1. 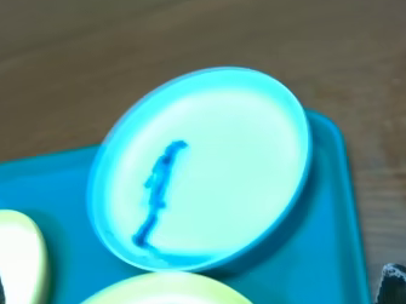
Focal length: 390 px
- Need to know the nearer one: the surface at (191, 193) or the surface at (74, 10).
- It looks like the surface at (191, 193) is nearer.
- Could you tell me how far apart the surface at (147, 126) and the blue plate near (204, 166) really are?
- Roughly 7.8 centimetres in a straight line.
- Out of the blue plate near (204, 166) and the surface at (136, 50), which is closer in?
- The blue plate near (204, 166), it seems.
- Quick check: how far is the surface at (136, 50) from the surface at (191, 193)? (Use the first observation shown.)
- They're about 30.2 centimetres apart.
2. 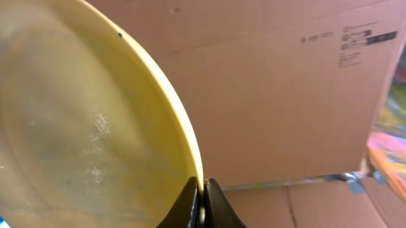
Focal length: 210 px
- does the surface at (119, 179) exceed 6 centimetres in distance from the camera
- Yep.
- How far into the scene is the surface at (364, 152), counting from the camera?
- Maybe 78.7 centimetres.
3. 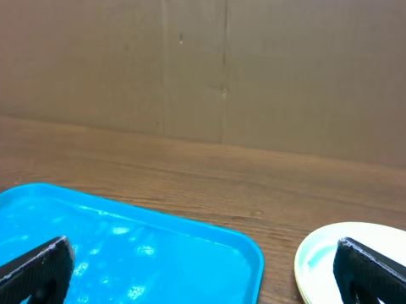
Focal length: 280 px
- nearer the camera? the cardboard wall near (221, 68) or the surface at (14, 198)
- Should be the surface at (14, 198).
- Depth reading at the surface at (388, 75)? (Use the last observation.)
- I'd say 49.7 centimetres.
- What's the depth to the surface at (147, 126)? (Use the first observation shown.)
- That's 37.1 centimetres.
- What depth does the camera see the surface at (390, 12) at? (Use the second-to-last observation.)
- Maybe 47.1 centimetres.
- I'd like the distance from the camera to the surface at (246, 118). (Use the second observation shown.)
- Close to 68.9 centimetres.
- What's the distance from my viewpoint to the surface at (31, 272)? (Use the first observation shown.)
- 32.9 centimetres, roughly.
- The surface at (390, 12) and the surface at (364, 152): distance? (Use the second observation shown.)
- Estimated: 53.3 centimetres.
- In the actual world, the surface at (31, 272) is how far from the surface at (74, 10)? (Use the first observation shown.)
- My estimate is 47.7 centimetres.
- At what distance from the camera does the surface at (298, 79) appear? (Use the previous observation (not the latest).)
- Roughly 59.0 centimetres from the viewpoint.
